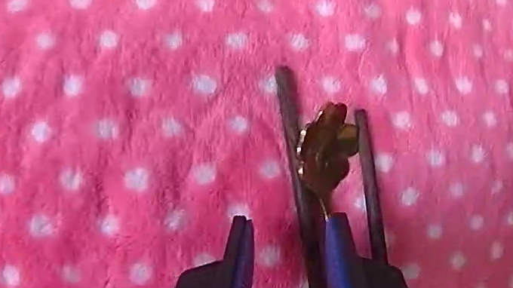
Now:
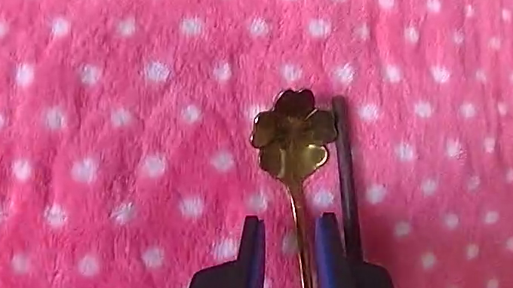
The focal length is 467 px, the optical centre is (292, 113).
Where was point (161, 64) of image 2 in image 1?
[209, 76]
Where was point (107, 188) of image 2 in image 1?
[159, 196]
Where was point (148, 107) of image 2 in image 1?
[197, 117]
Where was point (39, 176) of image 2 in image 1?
[90, 185]
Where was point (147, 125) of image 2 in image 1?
[197, 135]
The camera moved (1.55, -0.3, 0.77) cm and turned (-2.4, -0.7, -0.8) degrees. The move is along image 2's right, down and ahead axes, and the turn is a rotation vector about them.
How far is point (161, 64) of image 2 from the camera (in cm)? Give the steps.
Same point in image 1: (209, 76)
Lens distortion: small
Without the rotation = (209, 76) rotated by (2.4, 0.7, 0.8) degrees = (215, 55)
Parallax in x = 215 - 161 = 54 px
Pixels from centre = 215 - 292 = -77 px
Depth = (focal length * move right - pixels from centre * move ahead) / parallax = (467 * 1.55 - (-77) * 0.77) / 54 = (723.85 - (-59.29)) / 54 = 783.14 / 54 = 14.5 cm
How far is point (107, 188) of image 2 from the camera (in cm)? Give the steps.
Same point in image 1: (159, 196)
Lens distortion: too large to triangulate
Depth: about 12.5 cm
